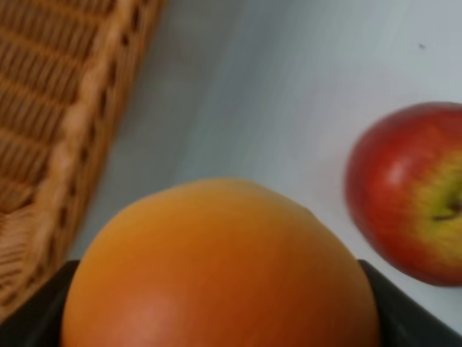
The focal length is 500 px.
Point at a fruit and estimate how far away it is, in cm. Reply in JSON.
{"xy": [217, 269], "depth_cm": 7.7}
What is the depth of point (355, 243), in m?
0.27
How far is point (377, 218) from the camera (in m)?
0.21
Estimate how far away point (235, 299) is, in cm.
7.4
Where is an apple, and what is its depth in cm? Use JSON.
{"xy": [408, 194], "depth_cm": 20.0}
